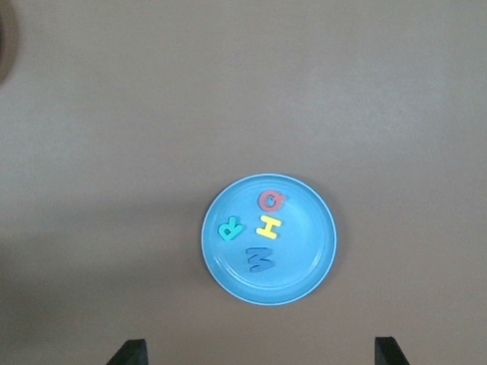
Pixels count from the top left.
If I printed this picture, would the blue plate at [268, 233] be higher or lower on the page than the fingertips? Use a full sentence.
In the picture, the blue plate at [268, 233] appears higher than the fingertips.

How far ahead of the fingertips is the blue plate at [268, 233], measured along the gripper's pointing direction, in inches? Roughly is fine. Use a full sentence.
Depth-wise, along the approach, the blue plate lies in front of the fingers by 16in.

